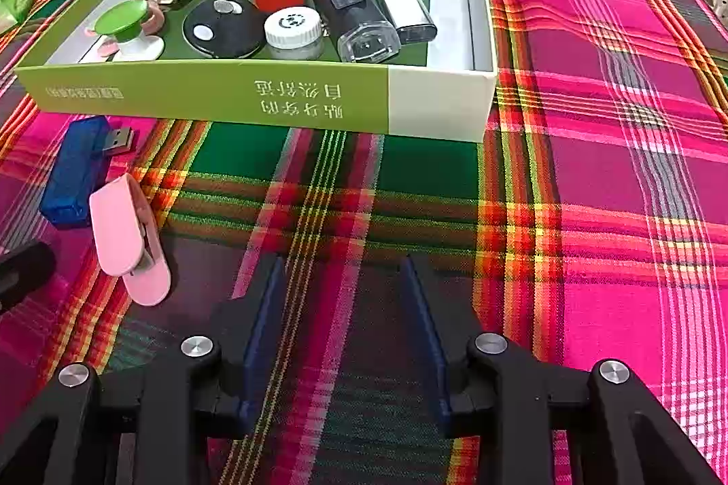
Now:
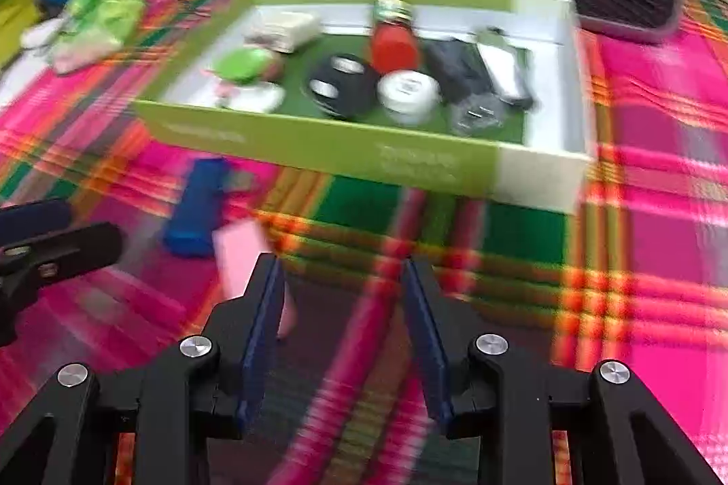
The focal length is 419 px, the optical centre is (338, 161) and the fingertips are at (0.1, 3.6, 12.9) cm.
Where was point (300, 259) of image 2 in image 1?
[180, 215]
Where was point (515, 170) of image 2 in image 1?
[409, 94]
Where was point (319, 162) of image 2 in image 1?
[198, 109]
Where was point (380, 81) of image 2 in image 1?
[266, 21]
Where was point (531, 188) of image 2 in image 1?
[430, 114]
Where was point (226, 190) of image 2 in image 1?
[104, 150]
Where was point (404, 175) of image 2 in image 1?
[287, 113]
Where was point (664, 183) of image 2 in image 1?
[586, 107]
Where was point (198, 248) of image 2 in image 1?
[77, 215]
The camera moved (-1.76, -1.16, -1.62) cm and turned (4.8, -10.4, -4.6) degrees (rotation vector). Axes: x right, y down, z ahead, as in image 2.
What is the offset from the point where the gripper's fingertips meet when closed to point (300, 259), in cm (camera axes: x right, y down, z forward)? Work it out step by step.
In image 1: (180, 215)
Lens distortion: too large to triangulate
Estimated depth ≈ 17.1 cm
Right of the camera = (x − centre x) × depth ÷ focal length = (300 − 338) × 17.1 ÷ 419 = -1.6 cm
Down from the camera = (y − centre y) × depth ÷ focal length = (259 − 161) × 17.1 ÷ 419 = 4.0 cm
From the fingertips = (right, down, depth) − fingertips = (-1.6, 4.0, 17.1) − (0.1, 3.6, 12.9) = (-1.7, 0.4, 4.2) cm
Between the fingers? no
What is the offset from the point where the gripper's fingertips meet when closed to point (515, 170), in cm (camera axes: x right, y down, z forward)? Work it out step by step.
In image 1: (409, 94)
Lens distortion: small
Corrected for the turn = (409, 94) rotated by (-4.8, 10.4, 4.6) degrees = (494, 136)
Parallax in y = 136 − 170 = -34 px
Pixels from centre = 136 − 161 = -25 px
Depth = (focal length × move down − pixels from centre × move ahead) ÷ parallax = (419 × (-1.16) − (-25) × (-1.62)) ÷ (-34) = (-486.04 − 40.5) ÷ (-34) = -526.54 ÷ (-34) = 15.5 cm
Right of the camera ≈ 7.0 cm
Down from the camera ≈ 0.3 cm
From the fingertips = (right, down, depth) − fingertips = (7.0, 0.3, 15.5) − (0.1, 3.6, 12.9) = (6.9, -3.3, 2.6) cm
Between the fingers? no
